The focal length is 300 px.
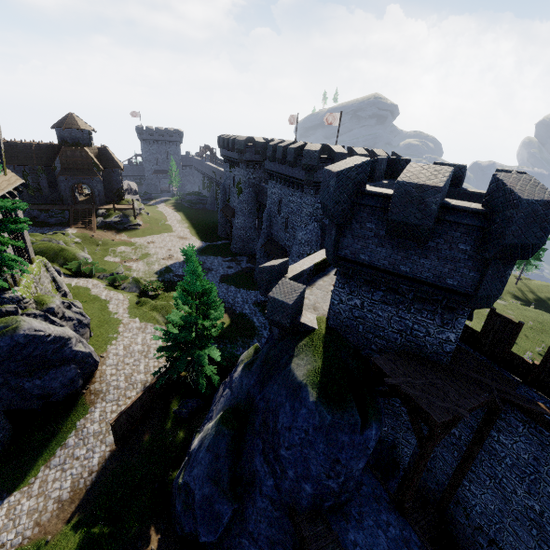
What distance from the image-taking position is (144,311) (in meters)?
27.4

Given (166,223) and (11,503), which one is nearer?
(11,503)

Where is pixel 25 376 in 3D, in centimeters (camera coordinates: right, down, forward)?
(-1351, 549, 1645)

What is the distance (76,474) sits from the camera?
16.4 m

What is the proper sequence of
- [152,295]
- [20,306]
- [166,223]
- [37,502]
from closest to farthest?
[37,502] → [20,306] → [152,295] → [166,223]

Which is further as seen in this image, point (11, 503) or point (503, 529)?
point (11, 503)

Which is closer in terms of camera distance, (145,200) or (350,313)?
(350,313)

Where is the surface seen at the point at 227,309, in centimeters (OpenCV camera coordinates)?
(-521, 380, 3341)

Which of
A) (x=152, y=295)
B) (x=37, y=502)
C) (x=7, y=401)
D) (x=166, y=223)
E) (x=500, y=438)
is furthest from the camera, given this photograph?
(x=166, y=223)

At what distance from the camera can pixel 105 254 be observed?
4389cm

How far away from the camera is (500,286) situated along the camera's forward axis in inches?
358

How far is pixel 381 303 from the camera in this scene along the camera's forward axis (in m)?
11.7

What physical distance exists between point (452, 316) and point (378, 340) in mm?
3122

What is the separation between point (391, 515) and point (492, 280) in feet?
30.5

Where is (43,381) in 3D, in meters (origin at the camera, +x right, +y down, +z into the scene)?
(-13.01, 6.01, 17.03)

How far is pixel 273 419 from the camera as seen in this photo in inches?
496

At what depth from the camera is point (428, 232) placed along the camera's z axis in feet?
30.0

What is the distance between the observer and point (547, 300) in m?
49.0

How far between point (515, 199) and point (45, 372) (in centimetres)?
2281

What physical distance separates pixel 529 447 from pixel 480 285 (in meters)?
5.99

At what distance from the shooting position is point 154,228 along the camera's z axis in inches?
2204

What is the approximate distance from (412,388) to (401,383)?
1.20 ft

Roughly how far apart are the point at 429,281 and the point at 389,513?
880cm
